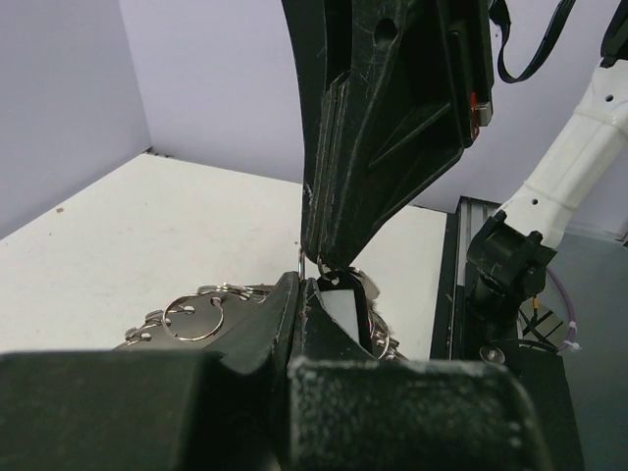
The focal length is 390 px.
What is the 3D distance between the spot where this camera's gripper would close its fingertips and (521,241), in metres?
0.378

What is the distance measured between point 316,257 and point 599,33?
2.167 ft

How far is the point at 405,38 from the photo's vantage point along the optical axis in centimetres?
13.5

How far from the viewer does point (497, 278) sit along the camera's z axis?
454 millimetres

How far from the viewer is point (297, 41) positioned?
15.2cm

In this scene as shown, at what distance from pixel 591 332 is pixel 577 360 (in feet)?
0.213

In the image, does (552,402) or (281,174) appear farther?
(281,174)

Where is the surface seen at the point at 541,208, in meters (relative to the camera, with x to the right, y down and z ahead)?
(0.254, -0.035, 0.424)

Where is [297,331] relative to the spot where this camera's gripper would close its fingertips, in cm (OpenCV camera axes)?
(0.2, 0.4, -5.8)

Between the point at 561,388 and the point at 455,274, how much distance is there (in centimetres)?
21.1

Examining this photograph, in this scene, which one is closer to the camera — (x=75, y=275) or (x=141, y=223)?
(x=75, y=275)

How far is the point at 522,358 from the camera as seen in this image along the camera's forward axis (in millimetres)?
482

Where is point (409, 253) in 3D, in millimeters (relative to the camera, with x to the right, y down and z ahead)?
(164, 23, 647)

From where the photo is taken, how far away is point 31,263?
59.7 cm

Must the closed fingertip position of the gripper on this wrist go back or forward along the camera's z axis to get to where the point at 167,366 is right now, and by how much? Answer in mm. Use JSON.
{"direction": "back", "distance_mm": 116}

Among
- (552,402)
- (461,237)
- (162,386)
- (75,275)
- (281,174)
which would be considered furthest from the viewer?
(281,174)

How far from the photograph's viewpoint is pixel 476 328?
0.514 meters

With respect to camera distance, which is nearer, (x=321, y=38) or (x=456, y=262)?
(x=321, y=38)

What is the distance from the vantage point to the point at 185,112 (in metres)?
0.882

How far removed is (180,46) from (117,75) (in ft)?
0.494

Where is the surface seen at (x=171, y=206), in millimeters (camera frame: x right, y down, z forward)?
(-269, -64, 737)

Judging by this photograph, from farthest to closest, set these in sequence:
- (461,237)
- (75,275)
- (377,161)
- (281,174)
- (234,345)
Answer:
(281,174) → (461,237) → (75,275) → (377,161) → (234,345)

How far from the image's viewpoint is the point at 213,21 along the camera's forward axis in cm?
74.2

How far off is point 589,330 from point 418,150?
52.2 centimetres

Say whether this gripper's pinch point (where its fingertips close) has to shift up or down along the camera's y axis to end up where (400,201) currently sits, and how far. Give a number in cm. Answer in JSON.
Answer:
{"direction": "up", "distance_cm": 3.2}

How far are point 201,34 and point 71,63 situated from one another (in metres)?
0.248

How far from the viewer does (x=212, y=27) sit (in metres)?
0.750
